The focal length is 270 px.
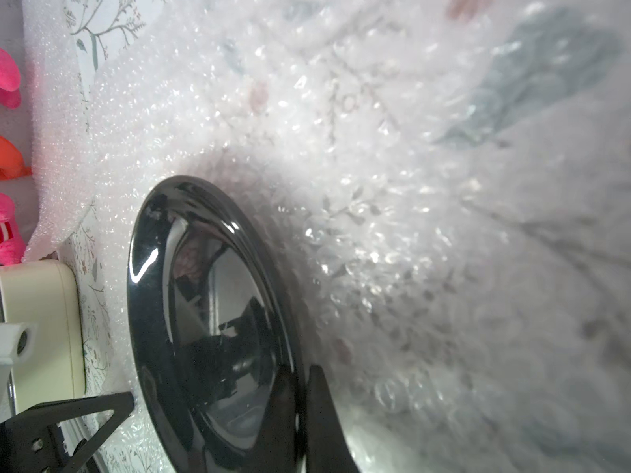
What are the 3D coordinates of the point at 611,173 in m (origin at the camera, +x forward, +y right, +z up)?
(0.058, 0.060, 0.012)

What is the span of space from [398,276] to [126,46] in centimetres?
25.0

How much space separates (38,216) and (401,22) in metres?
0.63

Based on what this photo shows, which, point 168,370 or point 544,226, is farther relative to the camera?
point 168,370

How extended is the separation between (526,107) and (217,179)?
0.12 m

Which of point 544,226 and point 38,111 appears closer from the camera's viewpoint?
point 544,226

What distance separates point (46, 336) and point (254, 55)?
435 millimetres

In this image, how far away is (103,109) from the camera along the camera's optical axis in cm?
23.1

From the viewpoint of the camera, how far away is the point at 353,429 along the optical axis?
3.99 inches

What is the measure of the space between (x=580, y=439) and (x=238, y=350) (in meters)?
0.11

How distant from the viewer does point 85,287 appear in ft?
1.08

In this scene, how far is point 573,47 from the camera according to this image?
0.06 meters

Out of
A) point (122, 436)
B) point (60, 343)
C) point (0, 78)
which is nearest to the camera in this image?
point (122, 436)

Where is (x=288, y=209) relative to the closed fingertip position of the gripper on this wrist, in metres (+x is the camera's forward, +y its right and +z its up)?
(0.014, -0.006, 0.060)

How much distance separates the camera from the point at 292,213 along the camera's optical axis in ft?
0.36

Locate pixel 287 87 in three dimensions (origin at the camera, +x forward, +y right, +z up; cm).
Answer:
(10.4, -1.1, 5.6)

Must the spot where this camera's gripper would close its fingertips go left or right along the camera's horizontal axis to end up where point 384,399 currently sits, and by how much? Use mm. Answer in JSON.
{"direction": "right", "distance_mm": 28}

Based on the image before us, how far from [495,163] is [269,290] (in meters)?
0.07

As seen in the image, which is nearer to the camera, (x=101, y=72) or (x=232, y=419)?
(x=232, y=419)

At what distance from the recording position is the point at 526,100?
2.52 inches

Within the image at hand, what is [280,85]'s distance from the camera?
0.11m

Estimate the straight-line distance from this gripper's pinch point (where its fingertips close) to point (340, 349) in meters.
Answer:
0.02

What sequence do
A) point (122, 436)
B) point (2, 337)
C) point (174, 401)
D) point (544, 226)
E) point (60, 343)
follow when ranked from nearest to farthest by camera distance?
point (544, 226)
point (174, 401)
point (2, 337)
point (122, 436)
point (60, 343)

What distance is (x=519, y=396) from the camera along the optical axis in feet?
0.23

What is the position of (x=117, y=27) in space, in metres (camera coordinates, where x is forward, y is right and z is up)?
(0.197, -0.157, 0.155)

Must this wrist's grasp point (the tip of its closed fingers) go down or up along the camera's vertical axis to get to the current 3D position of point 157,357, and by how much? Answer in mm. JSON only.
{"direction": "down", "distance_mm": 22}

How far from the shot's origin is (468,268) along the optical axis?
0.07 metres
